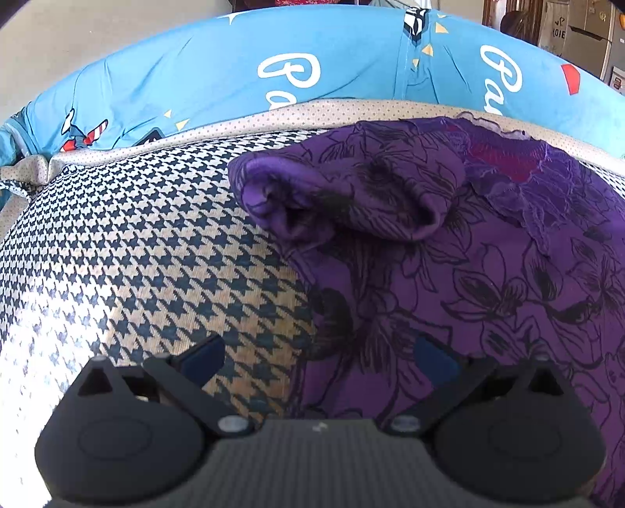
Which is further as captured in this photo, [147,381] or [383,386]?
[383,386]

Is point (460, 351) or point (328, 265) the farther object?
point (328, 265)

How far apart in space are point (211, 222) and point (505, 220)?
28.7 cm

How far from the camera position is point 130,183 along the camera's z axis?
0.312m

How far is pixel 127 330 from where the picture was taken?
0.196m

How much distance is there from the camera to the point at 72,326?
19.4 centimetres

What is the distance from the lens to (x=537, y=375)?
0.071 m

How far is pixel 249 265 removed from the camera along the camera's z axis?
0.757 feet

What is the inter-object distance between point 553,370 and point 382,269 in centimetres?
14.4

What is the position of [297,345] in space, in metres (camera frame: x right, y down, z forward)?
(-0.014, 0.052, 0.193)

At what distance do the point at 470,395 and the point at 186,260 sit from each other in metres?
0.234

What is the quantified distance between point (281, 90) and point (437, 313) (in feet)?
1.083

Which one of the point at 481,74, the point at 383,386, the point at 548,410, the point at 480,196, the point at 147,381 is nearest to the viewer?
the point at 548,410

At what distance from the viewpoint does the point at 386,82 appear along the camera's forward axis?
0.335 meters

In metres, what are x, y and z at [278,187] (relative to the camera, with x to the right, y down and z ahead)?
(-0.027, -0.053, 0.185)

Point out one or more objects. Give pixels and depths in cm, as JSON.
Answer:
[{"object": "houndstooth bedcover", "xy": [137, 242], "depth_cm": 25.0}]

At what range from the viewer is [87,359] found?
0.176m

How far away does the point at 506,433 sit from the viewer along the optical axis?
4.8 centimetres
